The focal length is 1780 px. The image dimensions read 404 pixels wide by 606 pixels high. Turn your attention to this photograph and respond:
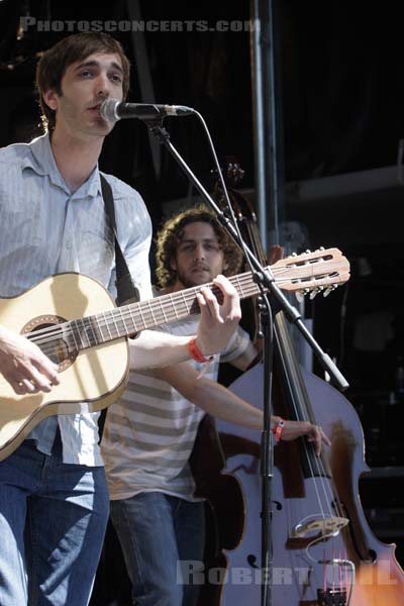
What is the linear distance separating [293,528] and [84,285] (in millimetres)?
1420

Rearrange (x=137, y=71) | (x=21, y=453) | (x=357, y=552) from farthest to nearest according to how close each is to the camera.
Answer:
(x=137, y=71), (x=357, y=552), (x=21, y=453)

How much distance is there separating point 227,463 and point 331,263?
1259mm

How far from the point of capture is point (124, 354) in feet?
16.1

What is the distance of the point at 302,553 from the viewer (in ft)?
19.2

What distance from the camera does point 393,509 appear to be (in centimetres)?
771

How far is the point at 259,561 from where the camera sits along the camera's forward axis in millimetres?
5806

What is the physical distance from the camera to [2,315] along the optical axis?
471cm

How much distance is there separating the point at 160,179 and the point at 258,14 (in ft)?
2.62

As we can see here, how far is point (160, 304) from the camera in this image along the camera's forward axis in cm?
501

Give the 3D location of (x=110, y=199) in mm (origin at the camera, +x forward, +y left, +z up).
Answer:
(5259, 270, 306)

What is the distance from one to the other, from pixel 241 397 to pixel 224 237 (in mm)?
952

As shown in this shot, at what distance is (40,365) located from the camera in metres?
4.45

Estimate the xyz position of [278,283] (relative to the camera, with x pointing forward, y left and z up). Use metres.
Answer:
(5.00, -0.21, 0.06)

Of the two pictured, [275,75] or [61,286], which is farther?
[275,75]

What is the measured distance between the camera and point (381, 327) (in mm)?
9145

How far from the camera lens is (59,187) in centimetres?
505

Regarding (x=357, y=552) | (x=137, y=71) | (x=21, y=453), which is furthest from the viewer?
(x=137, y=71)

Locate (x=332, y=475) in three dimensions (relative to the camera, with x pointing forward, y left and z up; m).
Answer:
(6.15, -0.45, -0.60)

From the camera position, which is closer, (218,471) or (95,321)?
(95,321)

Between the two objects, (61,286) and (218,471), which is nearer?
(61,286)

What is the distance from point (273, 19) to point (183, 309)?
282 cm

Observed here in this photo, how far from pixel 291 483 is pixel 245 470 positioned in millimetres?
176
